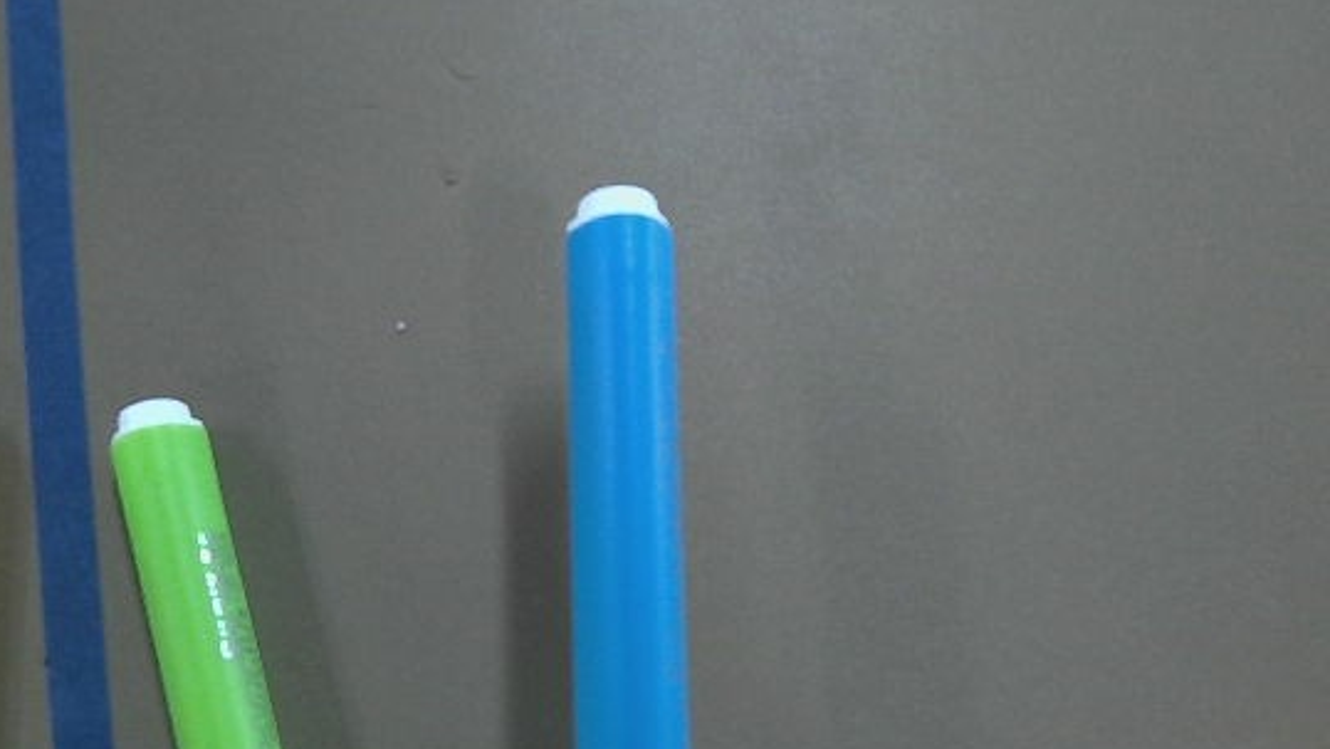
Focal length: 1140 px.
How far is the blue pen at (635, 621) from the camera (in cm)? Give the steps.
Physical size ≈ 1.5 cm
Edge pixels: (571, 624), (687, 620)
Apparent size = √((687 − 571)² + (624 − 620)²) = 116 px
Depth = focal length × physical size ÷ apparent size = 1140 × 1.5 ÷ 116 = 14.7 cm
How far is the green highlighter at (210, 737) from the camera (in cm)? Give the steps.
Physical size ≈ 1.6 cm
Edge pixels: (174, 746), (275, 722)
Apparent size = √((275 − 174)² + (746 − 722)²) = 104 px
Depth = focal length × physical size ÷ apparent size = 1140 × 1.6 ÷ 104 = 17.5 cm
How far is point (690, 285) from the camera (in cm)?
20.3
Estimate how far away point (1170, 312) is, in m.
0.203
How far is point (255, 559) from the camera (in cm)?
19.3
